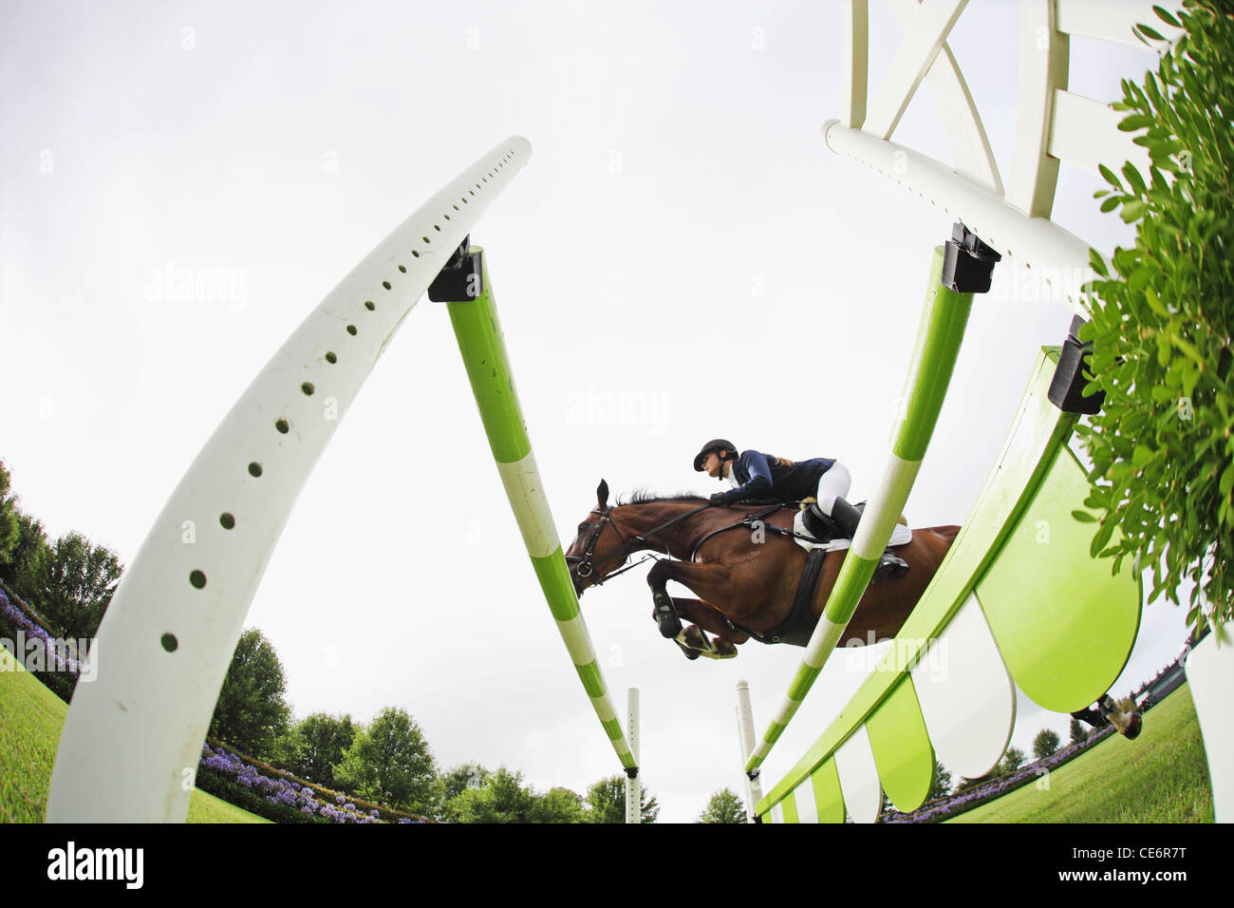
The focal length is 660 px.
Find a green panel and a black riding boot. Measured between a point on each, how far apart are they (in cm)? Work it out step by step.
Green panel: pixel (962, 555), depth ≈ 231.1 cm
Black riding boot: pixel (850, 530), depth ≈ 300.1 cm
Gap in the image plane ≈ 15.0 cm
Depth gap = 300.1 - 231.1 = 69.0 cm
Distance = √(gap in the image plane² + depth gap²) = √(15.0² + 69.0²) = 70.6 cm
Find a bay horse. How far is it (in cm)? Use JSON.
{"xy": [739, 568], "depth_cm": 304.3}
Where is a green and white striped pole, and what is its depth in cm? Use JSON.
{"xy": [889, 483], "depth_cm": 194.6}
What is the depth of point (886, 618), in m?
2.943
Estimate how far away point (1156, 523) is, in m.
0.832
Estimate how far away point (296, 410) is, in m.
0.869
